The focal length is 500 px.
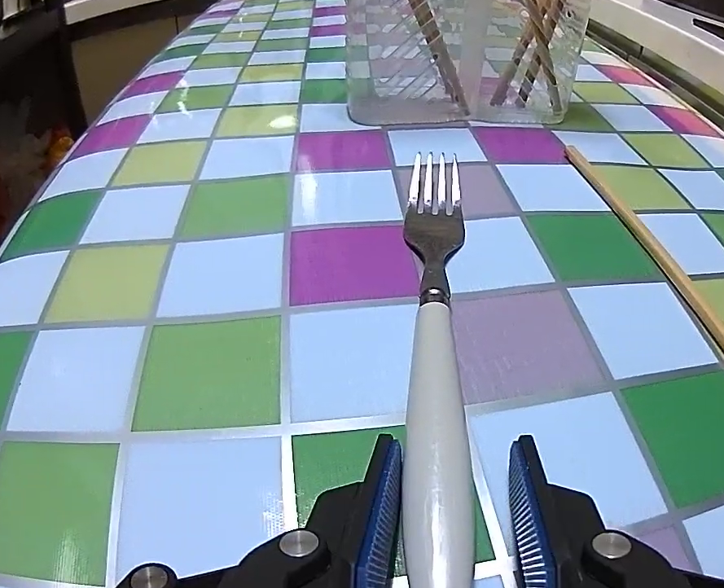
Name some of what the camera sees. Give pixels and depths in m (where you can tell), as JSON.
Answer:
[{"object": "clear plastic container", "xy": [473, 6]}, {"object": "checkered tabletop", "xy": [196, 373], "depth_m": 0.154}, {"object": "fork", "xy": [434, 365], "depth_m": 0.143}]

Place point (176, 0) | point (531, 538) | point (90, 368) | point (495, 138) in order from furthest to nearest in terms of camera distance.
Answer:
point (176, 0) → point (495, 138) → point (90, 368) → point (531, 538)

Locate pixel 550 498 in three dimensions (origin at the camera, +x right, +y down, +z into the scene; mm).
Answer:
(37, 41, 89)

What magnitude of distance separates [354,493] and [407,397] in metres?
0.051

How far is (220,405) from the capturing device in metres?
0.145

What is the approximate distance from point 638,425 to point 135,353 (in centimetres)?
16.5

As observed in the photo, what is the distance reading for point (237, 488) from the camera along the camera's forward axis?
4.91 inches

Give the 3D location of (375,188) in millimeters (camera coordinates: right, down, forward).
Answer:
(5, -49, 232)

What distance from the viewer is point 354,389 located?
0.486 ft

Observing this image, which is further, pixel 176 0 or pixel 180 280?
pixel 176 0

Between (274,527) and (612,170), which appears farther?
(612,170)

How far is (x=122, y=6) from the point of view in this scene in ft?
2.317

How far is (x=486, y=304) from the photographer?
17.2 cm

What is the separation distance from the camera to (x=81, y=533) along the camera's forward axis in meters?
0.112

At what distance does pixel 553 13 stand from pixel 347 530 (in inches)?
11.33

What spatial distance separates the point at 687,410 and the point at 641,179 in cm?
15.5

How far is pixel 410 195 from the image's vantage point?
0.726 feet

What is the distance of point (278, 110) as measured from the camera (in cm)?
30.6
